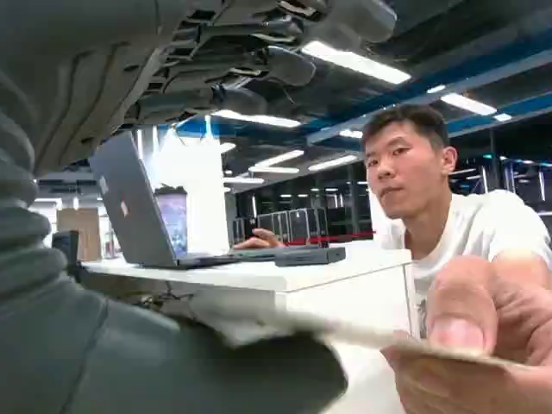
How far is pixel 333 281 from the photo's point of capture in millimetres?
374

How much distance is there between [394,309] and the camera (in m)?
0.421

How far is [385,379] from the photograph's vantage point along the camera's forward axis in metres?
0.416

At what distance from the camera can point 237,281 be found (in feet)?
1.262

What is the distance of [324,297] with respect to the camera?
366 millimetres
